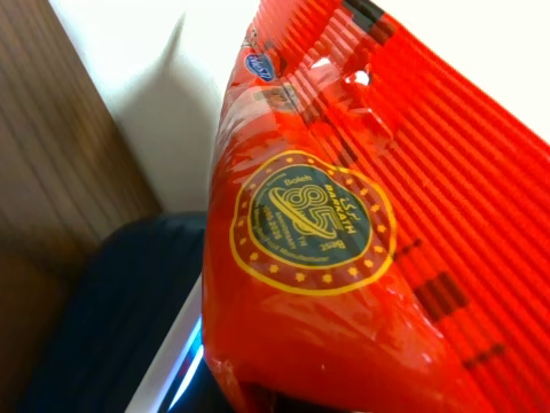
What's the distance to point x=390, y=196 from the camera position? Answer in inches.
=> 2.7 inches from the camera.
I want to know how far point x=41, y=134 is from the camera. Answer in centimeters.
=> Around 15.5 centimeters.
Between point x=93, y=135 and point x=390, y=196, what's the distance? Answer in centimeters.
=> Around 16.3 centimeters.
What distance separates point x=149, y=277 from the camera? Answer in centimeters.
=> Somewhere near 14.3 centimeters.
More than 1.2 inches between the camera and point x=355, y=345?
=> Yes.
